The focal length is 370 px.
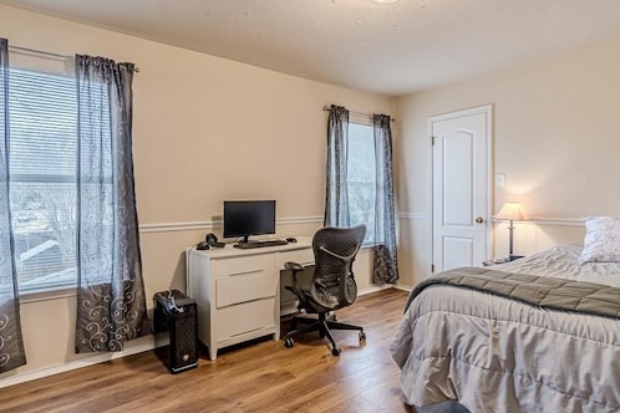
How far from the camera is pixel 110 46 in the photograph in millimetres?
2770

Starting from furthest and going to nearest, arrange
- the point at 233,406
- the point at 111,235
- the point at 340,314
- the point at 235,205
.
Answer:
the point at 340,314
the point at 235,205
the point at 111,235
the point at 233,406

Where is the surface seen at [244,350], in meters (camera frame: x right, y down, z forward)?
(-0.53, 1.16, 2.97)

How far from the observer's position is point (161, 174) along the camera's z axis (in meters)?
3.01

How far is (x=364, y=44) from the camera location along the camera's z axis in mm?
3102

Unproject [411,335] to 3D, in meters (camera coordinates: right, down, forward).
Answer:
(0.58, 0.74, 2.15)

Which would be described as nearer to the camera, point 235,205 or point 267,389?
point 267,389

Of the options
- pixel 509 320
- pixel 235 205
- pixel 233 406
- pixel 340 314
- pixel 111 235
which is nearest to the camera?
pixel 509 320

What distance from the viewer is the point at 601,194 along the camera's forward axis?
3218 millimetres

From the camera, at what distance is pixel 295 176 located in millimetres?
3937

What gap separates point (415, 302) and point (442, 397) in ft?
1.63

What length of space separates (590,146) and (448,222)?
1509 mm

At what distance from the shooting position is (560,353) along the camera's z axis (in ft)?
5.23

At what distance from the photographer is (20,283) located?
2420mm

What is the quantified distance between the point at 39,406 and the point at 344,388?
1.84 meters

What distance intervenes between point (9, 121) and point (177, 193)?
1.21m

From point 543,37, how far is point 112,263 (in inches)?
150

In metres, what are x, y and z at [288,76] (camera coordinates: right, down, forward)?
(-0.23, -1.35, 3.84)

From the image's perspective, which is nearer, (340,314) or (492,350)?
(492,350)

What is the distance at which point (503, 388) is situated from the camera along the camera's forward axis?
5.78ft

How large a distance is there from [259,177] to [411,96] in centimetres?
232

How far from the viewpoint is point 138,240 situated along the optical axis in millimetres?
2809

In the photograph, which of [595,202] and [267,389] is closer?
[267,389]
